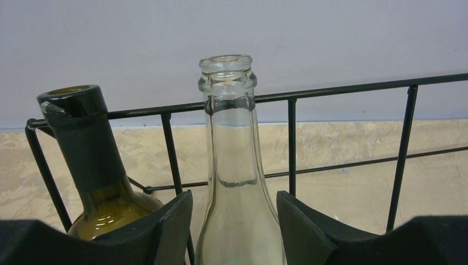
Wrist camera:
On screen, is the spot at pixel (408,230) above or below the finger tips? below
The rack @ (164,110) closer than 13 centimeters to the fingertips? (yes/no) yes
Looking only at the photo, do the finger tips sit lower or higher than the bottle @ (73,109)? lower
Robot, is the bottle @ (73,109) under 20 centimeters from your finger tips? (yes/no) yes
